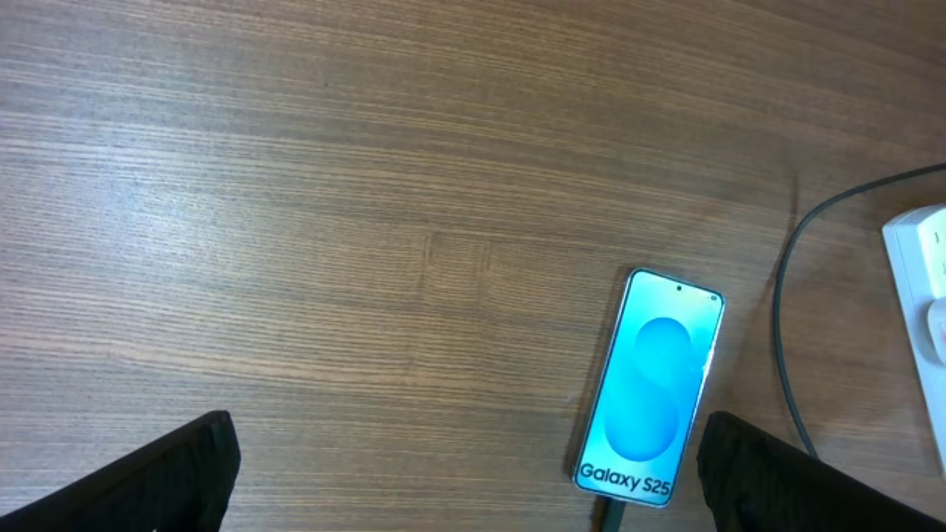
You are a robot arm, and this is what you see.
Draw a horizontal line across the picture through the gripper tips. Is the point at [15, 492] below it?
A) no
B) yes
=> B)
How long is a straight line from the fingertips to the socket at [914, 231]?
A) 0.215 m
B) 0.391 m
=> B)
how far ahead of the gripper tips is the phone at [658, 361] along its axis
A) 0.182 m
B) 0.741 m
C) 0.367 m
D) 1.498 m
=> A)
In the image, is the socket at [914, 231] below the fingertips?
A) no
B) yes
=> A)
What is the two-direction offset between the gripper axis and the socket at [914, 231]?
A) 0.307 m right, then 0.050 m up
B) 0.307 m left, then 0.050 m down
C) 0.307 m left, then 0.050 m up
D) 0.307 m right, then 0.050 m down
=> D)
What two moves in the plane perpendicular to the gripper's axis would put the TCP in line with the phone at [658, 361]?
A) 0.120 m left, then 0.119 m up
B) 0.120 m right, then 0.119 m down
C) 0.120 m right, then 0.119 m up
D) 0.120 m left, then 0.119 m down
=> B)
